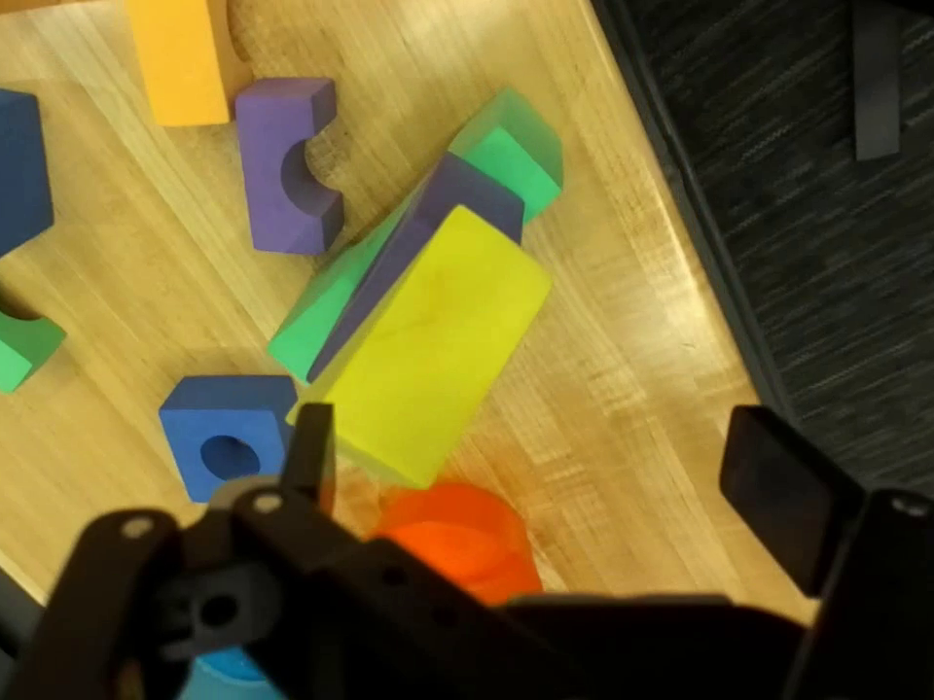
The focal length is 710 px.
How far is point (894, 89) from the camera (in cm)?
109.2
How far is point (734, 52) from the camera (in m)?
1.189
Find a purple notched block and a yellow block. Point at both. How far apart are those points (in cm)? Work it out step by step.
Purple notched block: pixel (287, 105), depth ≈ 31.6 cm
Yellow block: pixel (404, 382), depth ≈ 19.3 cm
Gap across the image ≈ 12.8 cm
Depth gap = 31.6 − 19.3 = 12.3 cm
Distance = √(gap across the image² + depth gap²) = √(12.8² + 12.3²) = 17.8 cm
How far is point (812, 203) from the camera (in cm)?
128.6
